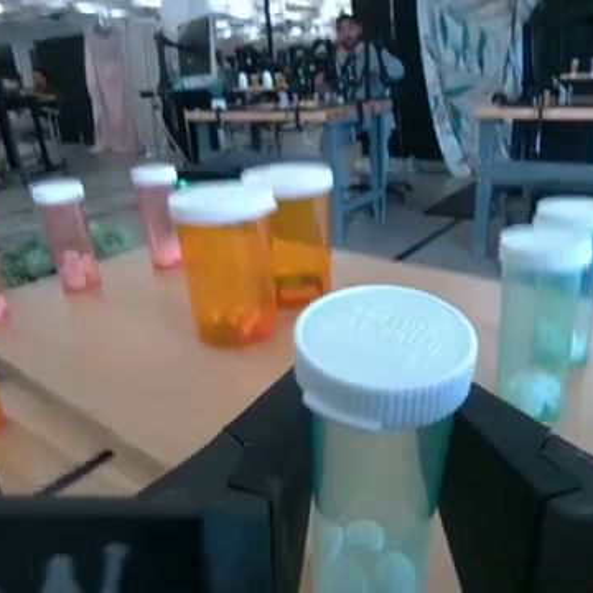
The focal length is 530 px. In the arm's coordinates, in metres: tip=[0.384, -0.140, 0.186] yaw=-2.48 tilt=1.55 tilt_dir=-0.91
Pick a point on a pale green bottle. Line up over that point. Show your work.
Pale green bottle: pixel (384, 432)
Where the gripper would land: (388, 562)
Error right in the image ≈ 0.000 m
Error up in the image ≈ -0.026 m (as if seen from straight overhead; perspective puts the point's pixel above the landing spot)
Image right, in the arm's axes = (cos(yaw), sin(yaw)) = (cos(-2.48), sin(-2.48)) = (-0.789, -0.614)
Image up, in the arm's axes = (-sin(yaw), cos(yaw)) = (0.614, -0.789)
Move = error right × image right + error up × image up = 0.000 × (-0.789, -0.614) + (-0.026) × (0.614, -0.789) = (-0.016, 0.021) m
Goal = tip + move = (0.384, -0.140) + (-0.016, 0.021) = (0.368, -0.119) m
Distance to move = √((-0.016)² + 0.021²) = 0.026 m
Lined up before the move (within 0.02 m)? 0.026 ≥ 0.02, so no
